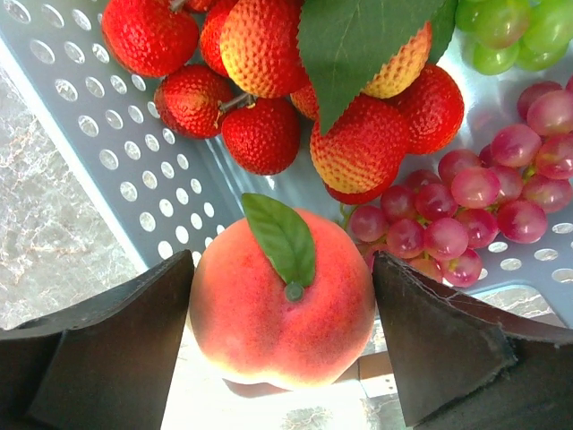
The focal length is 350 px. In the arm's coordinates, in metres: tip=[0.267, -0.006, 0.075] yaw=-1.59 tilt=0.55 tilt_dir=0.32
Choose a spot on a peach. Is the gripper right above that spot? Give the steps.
Peach: at (269, 332)
Going straight down, the gripper lands at: (282, 255)
Gap right in the image ~ 0.005 m (as if seen from straight overhead; perspective puts the point's pixel left of the landing spot)
Gap up in the image ~ -0.005 m
Image right, in the arm's axes = (cos(yaw), sin(yaw)) = (cos(-1.59), sin(-1.59)) = (-0.019, -1.000)
Image up, in the arm's axes = (-sin(yaw), cos(yaw)) = (1.000, -0.019)
Move = gap right * image right + gap up * image up = 0.005 * (-0.019, -1.000) + (-0.005) * (1.000, -0.019) = (-0.005, -0.005) m
New position = tip + move = (0.267, -0.006) + (-0.005, -0.005) = (0.262, -0.011) m
Distance to move = sqrt((-0.005)**2 + (-0.005)**2) = 0.007 m
Lined up (within 0.02 m)? 0.007 < 0.02, so yes
